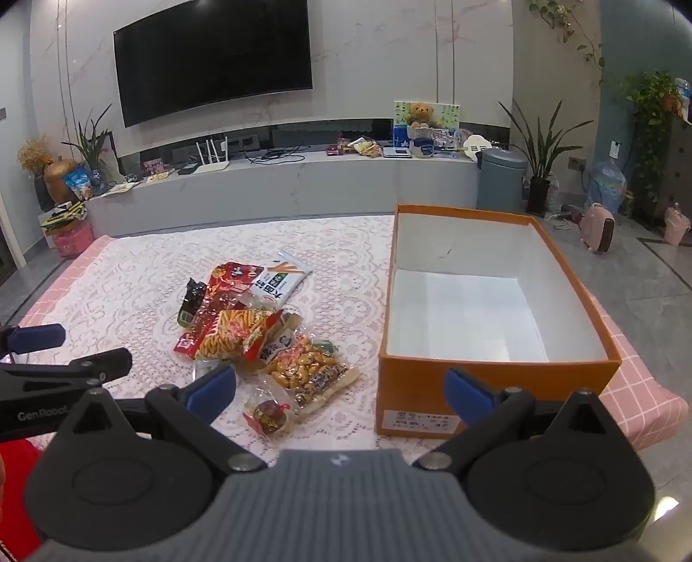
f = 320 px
Figure out the depth difference between pixel 480,86 and the closer pixel 145,364
Options: 1.09 m | 2.21 m
Answer:
1.09 m
Estimate the camera's range to pixel 110,139.
Options: 0.93 m | 0.55 m | 0.32 m | 1.58 m
Answer:
1.58 m
0.7 m — is pixel 142,128 closer than that to the camera?
Options: Yes | No
Answer:
No
If you stretched a string from pixel 110,139 straight to pixel 145,364, how long would it be?
Options: 1.31 m | 2.10 m
Answer:
2.10 m
camera to pixel 193,160 distance pls
Options: 1.20 m | 1.71 m
Answer:
1.71 m
I want to know how far pixel 434,177 is from the camera.
Options: 3.57 m | 1.56 m | 1.03 m | 2.36 m
Answer:
1.56 m
How far back from the lens is pixel 364,174?
Options: 0.40 m | 1.57 m | 0.79 m
Answer:
1.57 m
